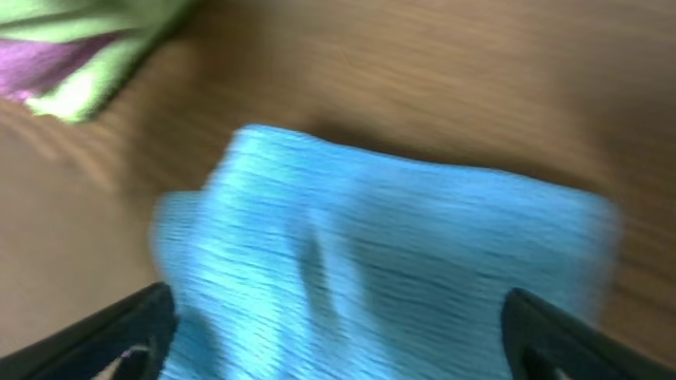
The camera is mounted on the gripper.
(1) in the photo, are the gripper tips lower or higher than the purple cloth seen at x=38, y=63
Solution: lower
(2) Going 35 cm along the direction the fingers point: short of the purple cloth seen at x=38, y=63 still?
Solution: no
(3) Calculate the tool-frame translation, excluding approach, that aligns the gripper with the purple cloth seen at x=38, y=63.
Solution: left 18.4 cm, then up 5.4 cm
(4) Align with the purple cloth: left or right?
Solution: left
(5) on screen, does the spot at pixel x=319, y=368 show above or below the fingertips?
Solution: below
